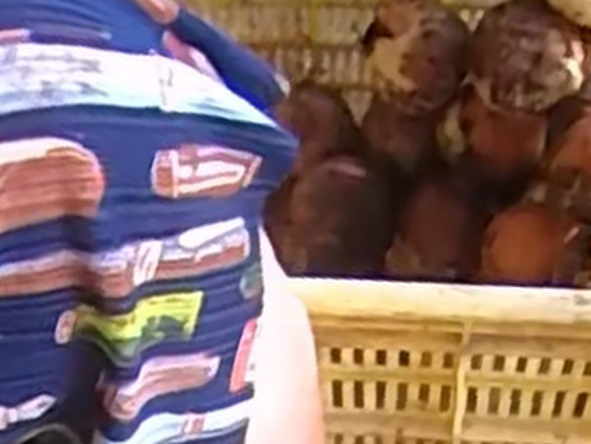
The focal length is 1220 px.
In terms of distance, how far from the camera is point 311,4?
2.565 ft

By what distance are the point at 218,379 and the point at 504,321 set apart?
0.144m

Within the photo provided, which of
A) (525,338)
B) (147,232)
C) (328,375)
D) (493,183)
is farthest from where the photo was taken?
(493,183)

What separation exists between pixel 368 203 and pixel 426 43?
0.103 meters

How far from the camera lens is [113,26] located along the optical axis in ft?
1.013

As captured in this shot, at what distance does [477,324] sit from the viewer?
475 mm

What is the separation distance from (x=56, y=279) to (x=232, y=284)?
0.216 feet

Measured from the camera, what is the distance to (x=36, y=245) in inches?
11.69

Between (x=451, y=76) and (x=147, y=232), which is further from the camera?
(x=451, y=76)

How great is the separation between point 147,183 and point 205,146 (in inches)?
0.91

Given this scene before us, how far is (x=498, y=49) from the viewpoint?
2.301ft

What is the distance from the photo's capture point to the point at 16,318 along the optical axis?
0.308 m

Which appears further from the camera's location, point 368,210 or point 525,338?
point 368,210

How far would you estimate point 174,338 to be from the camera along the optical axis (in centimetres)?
34.9

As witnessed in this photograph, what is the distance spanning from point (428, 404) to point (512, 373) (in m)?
0.048

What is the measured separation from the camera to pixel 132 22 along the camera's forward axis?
31.9cm

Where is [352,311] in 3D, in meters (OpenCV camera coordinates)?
(0.022, 0.035, 0.472)

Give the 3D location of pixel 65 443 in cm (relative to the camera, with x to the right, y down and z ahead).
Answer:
(-6.8, 6.5, 36.3)

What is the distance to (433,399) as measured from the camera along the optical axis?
1.796 ft

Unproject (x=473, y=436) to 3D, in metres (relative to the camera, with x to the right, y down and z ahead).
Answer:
(0.082, 0.099, 0.551)

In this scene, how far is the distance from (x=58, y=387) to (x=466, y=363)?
23.5 centimetres

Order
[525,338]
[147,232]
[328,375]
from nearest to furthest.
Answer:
1. [147,232]
2. [525,338]
3. [328,375]

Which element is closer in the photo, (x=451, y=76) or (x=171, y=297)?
(x=171, y=297)
